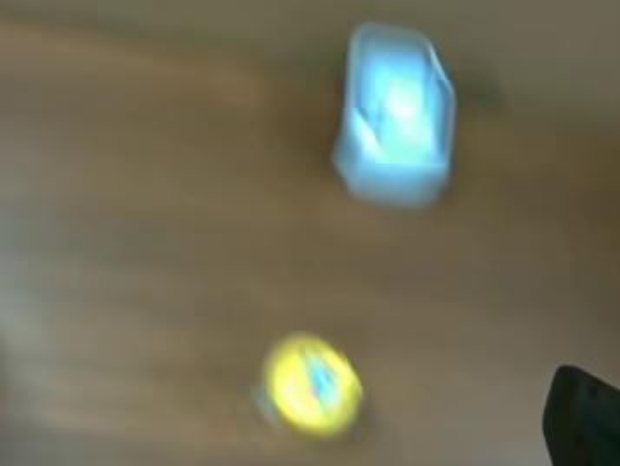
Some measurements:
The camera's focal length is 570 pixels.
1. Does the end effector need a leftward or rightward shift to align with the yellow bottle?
Right
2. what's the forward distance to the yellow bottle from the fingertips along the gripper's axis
22.2 cm
